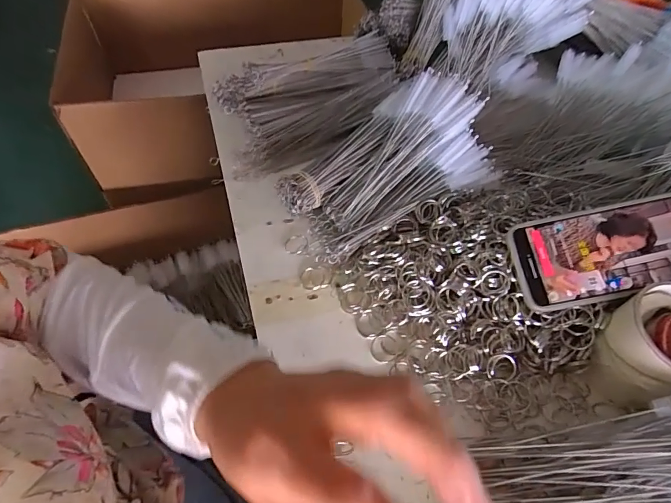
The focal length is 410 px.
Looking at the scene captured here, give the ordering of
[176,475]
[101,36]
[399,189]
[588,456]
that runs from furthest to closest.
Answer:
[101,36] > [399,189] > [176,475] > [588,456]

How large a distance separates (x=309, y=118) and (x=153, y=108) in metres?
0.326

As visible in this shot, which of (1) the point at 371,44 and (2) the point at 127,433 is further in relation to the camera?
(1) the point at 371,44

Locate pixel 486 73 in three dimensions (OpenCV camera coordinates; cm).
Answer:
(20.4, -24.0, 56.0)

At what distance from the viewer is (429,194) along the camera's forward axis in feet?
1.414

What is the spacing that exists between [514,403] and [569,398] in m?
0.054

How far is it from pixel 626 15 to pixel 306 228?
49.1cm

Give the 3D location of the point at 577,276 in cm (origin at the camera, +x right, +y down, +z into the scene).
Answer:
(20.5, 2.1, 35.1)

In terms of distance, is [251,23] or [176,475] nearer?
[176,475]

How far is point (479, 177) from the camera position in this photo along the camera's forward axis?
440 millimetres

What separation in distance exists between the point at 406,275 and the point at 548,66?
408 mm

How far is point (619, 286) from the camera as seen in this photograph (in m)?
0.345

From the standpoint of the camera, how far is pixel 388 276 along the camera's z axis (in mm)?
397

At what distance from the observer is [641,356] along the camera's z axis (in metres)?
0.311

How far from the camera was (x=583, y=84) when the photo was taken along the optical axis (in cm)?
52.0

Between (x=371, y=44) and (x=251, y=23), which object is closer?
(x=371, y=44)

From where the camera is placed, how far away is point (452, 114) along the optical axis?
1.443ft

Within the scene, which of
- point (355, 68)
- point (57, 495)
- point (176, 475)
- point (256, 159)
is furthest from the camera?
point (355, 68)

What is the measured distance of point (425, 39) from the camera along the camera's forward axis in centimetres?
55.7

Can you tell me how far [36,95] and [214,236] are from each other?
1.383 m

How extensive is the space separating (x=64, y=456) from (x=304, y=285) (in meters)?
0.231

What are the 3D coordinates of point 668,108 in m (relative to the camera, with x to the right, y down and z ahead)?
(0.349, -0.150, 0.434)

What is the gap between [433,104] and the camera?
44.2cm
